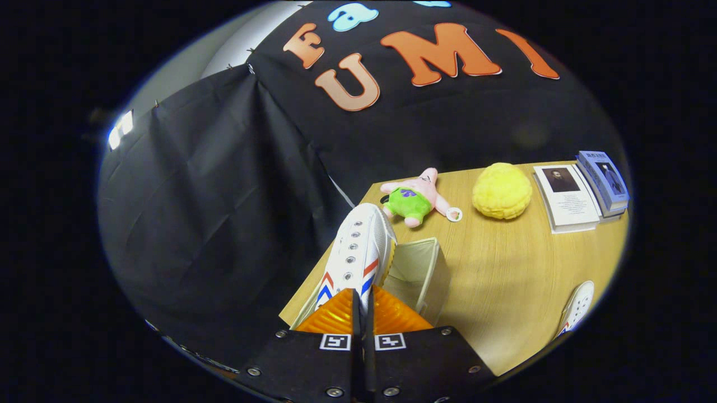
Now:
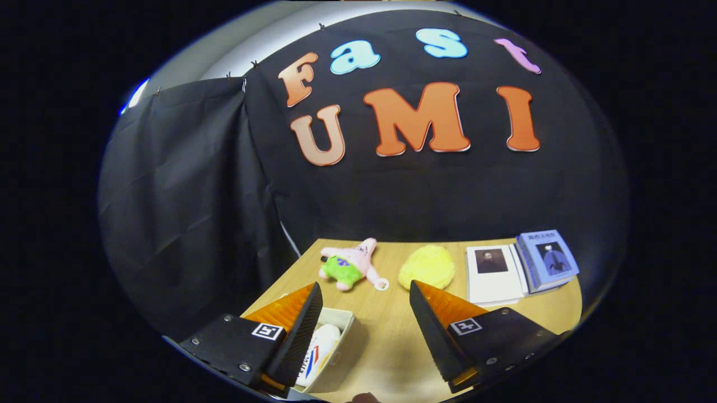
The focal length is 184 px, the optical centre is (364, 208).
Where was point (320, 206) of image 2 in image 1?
[369, 153]
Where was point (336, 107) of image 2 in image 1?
[356, 55]
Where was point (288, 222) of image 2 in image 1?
[337, 175]
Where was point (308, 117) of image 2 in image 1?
[331, 71]
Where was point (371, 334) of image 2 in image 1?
[456, 275]
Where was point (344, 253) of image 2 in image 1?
[406, 184]
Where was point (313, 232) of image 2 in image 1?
[365, 179]
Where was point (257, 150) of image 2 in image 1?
[288, 115]
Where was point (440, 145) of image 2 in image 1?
[473, 70]
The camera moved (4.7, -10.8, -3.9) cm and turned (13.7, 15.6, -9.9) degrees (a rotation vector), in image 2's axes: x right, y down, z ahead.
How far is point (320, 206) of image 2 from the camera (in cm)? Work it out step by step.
Match in image 1: (369, 153)
Lens distortion: too large to triangulate
Estimated depth ≈ 101.4 cm
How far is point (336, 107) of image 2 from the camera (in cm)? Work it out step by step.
Match in image 1: (356, 55)
Lens distortion: too large to triangulate
Estimated depth ≈ 69.6 cm
